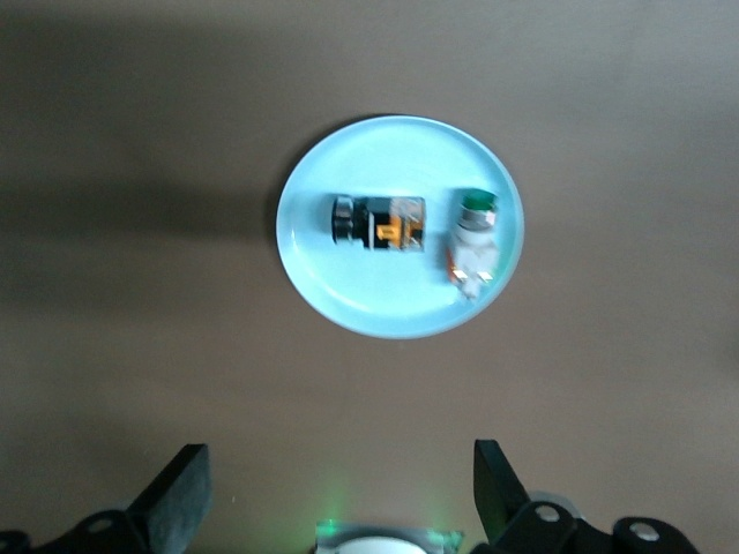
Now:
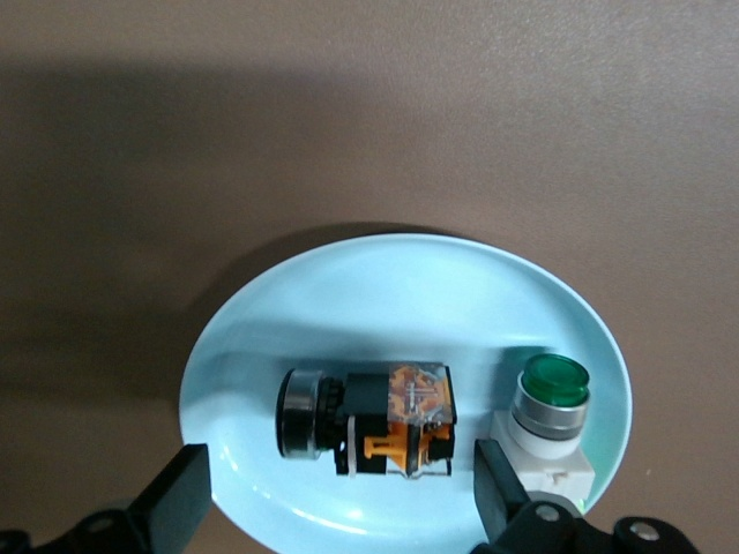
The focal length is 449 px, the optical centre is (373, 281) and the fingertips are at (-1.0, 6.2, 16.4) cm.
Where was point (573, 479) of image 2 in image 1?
[488, 255]
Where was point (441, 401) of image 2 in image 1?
[419, 211]
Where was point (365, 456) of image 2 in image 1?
[378, 238]
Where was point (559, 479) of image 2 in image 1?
[481, 255]
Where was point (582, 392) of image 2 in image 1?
[491, 205]
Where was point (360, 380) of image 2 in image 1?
[375, 199]
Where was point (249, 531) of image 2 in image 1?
[307, 297]
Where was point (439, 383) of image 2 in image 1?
[418, 205]
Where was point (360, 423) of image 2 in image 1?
[376, 218]
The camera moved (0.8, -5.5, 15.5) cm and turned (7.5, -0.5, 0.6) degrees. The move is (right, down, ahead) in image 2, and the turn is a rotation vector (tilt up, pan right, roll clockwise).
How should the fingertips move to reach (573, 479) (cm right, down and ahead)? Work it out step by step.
Match in image 1: (488, 255)
Lens distortion: small
Corrected for the turn = (488, 255) rotated by (-7.5, 0.5, -0.6) degrees = (492, 313)
Disparity in y = 313 - 479 = -166 px
Pixels from centre = 313 - 281 = 32 px
Depth = (focal length * move down - pixels from centre * move ahead) / disparity = (449 * (-5.5) - 32 * 15.5) / (-166) = (-2469.5 - 496) / (-166) = -2965.5 / (-166) = 17.9 cm
Right of the camera: about 8.1 cm
Down from the camera: about 8.0 cm
Offset = (right, down, depth) - fingertips = (8.1, 8.0, 17.9) - (-1.0, 6.2, 16.4) = (9.1, 1.8, 1.5) cm
Between the fingers? no
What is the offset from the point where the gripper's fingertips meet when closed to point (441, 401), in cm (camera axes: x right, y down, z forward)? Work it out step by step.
Match in image 1: (419, 211)
Lens distortion: small
Corrected for the turn = (419, 211) rotated by (-7.5, 0.5, -0.6) degrees = (422, 270)
Disparity in y = 270 - 401 = -131 px
Pixels from centre = 270 - 281 = -11 px
Depth = (focal length * move down - pixels from centre * move ahead) / disparity = (449 * (-5.5) - (-11) * 15.5) / (-131) = (-2469.5 - (-170.5)) / (-131) = -2299 / (-131) = 17.5 cm
Right of the camera = (x - centre x) * depth / focal length = (441 - 373) * 17.5 / 449 = 2.7 cm
Down from the camera = (y - centre y) * depth / focal length = (401 - 281) * 17.5 / 449 = 4.7 cm
Offset = (right, down, depth) - fingertips = (2.7, 4.7, 17.5) - (-1.0, 6.2, 16.4) = (3.7, -1.5, 1.1) cm
Between the fingers? maybe
